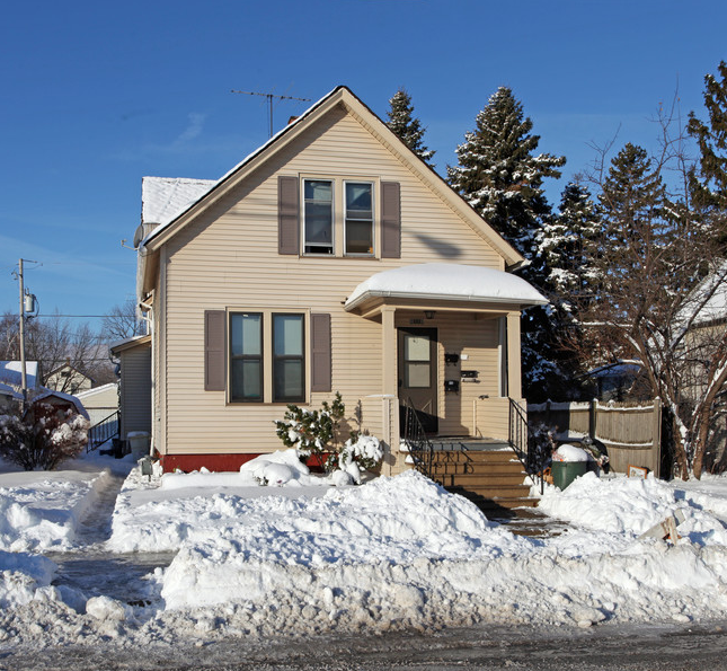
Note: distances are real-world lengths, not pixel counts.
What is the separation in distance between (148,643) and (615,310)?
43.5ft

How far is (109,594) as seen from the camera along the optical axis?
23.9 feet

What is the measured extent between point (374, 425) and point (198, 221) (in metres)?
5.13

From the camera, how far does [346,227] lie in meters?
15.2

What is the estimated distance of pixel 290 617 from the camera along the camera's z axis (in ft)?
21.0

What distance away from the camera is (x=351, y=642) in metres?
6.00

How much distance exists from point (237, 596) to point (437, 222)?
10.3 m

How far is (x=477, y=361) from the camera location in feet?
51.5

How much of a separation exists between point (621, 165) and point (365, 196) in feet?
43.7

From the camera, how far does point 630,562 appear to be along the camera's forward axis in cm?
751

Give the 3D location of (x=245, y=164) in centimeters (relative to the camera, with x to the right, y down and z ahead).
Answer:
(-223, -323, 1443)

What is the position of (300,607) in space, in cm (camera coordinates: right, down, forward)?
(-54, 233, 658)

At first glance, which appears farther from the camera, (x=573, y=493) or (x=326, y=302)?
(x=326, y=302)

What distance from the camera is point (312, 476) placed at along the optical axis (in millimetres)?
13612

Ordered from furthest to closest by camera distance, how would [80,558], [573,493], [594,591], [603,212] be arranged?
[603,212] > [573,493] > [80,558] > [594,591]

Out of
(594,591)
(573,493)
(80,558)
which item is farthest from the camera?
(573,493)

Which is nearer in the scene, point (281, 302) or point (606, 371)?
point (281, 302)

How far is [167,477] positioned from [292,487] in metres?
2.34

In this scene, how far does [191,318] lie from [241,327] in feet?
3.13

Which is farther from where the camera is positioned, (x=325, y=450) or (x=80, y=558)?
(x=325, y=450)

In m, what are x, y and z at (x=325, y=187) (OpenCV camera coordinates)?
(-0.76, -2.93, 15.20)

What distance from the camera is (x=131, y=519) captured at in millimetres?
10254

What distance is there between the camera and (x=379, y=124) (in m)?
15.0
